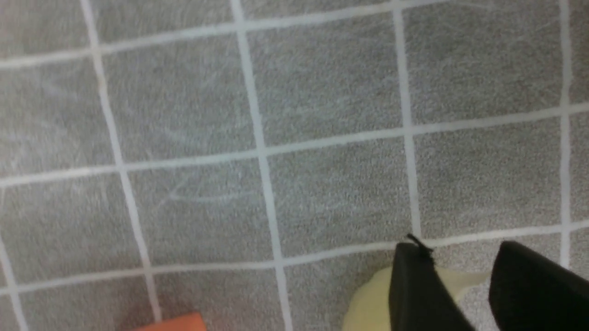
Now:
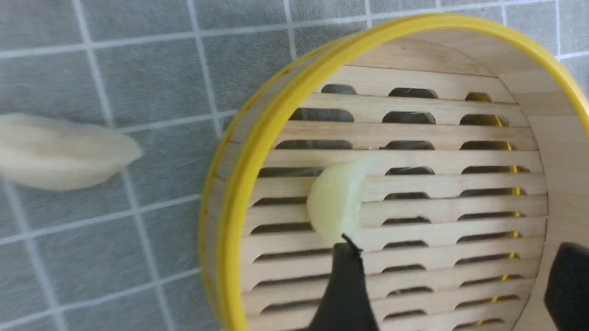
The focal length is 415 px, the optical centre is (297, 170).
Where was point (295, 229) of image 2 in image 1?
out of view
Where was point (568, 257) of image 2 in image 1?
on the gripper
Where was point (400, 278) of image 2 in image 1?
out of view
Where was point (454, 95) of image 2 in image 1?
out of view
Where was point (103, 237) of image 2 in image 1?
out of view
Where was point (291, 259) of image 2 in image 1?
out of view
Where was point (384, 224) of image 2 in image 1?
out of view
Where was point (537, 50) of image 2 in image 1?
out of view
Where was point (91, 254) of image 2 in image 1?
out of view
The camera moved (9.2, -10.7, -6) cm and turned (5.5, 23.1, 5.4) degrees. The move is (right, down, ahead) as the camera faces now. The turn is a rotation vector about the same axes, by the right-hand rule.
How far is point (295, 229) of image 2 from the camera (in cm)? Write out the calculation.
Same point in image 1: out of view, so can't triangulate
Depth by eye ≈ 20.7 cm
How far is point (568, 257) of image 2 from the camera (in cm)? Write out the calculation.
Same point in image 1: it moves with the camera, so can't triangulate
Depth by eye ≈ 10.8 cm
